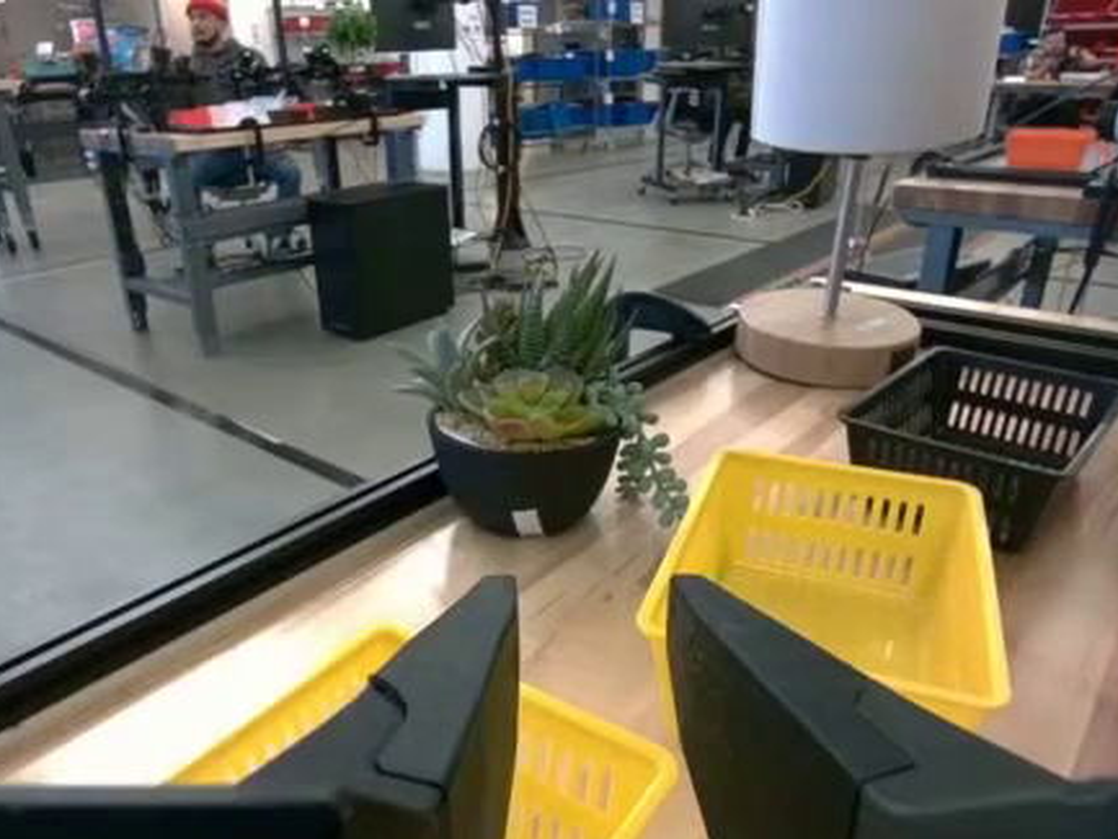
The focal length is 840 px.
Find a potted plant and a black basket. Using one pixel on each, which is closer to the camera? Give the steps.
Potted plant: pixel (535, 409), depth ≈ 42.0 cm
Black basket: pixel (990, 422), depth ≈ 53.7 cm
Depths: 42.0 < 53.7
Answer: potted plant
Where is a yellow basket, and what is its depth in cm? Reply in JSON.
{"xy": [592, 775], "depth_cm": 23.9}
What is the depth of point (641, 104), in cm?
465.1
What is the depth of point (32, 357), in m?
3.377
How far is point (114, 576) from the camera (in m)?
1.969
